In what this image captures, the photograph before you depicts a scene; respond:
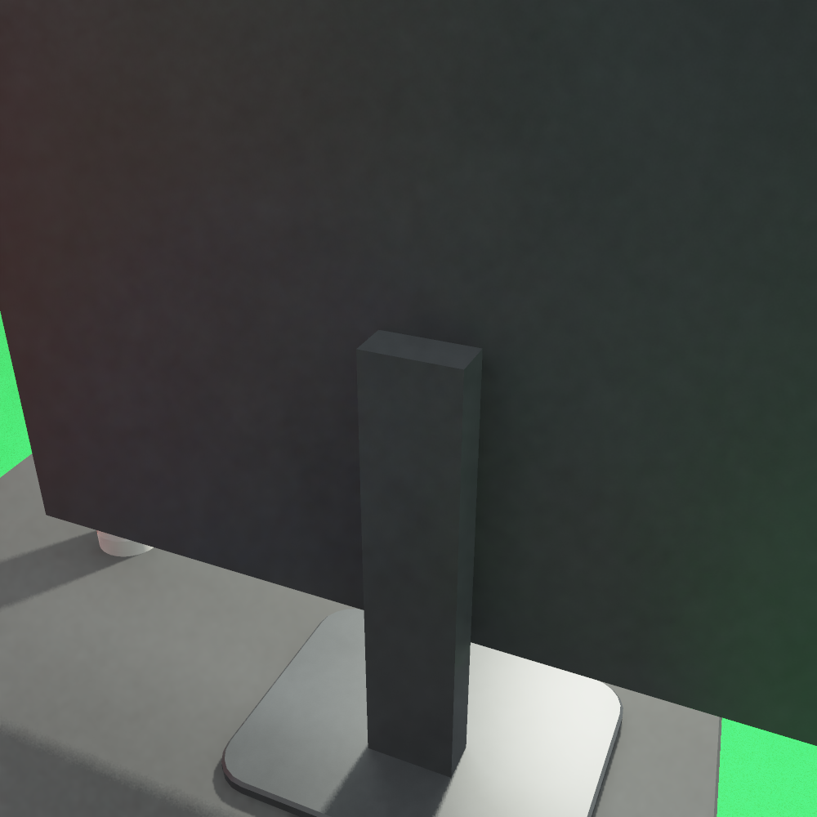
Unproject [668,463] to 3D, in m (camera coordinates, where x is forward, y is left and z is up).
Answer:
(0.436, -0.121, -0.026)

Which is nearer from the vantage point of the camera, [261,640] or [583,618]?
[583,618]

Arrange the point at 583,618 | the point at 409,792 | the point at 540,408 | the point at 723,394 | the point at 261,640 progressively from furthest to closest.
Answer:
the point at 261,640
the point at 409,792
the point at 583,618
the point at 540,408
the point at 723,394

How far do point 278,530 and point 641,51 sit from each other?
13.23 inches

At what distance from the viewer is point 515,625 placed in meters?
0.52

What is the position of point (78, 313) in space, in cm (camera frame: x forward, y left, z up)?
(54.9, 19.3, 5.6)

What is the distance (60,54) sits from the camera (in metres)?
0.47

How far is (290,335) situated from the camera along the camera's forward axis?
0.49m

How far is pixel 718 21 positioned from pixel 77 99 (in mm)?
316

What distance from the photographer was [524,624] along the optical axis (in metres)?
0.52

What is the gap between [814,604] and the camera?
437 mm

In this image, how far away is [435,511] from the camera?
0.47 meters

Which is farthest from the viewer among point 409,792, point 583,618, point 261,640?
point 261,640

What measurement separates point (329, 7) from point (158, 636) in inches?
18.06

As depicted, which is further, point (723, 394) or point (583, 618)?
point (583, 618)

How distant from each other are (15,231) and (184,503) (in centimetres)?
18.9

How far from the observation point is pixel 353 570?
0.55m

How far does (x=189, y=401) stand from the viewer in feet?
1.78

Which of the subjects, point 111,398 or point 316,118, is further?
point 111,398

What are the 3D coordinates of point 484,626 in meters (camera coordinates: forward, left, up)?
(0.528, -0.043, -0.123)

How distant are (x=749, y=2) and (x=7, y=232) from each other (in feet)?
1.36

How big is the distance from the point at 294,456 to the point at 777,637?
268mm

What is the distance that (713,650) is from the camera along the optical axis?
472 mm
